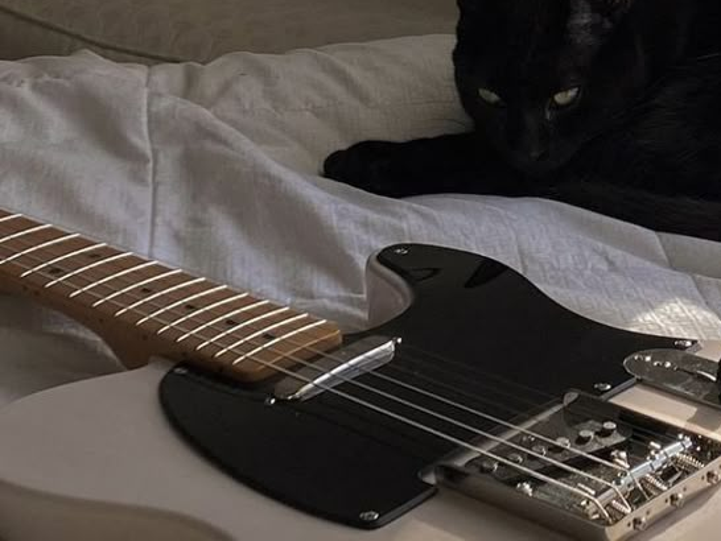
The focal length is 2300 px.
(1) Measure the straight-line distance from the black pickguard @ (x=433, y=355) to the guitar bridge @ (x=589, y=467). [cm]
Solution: 11.7
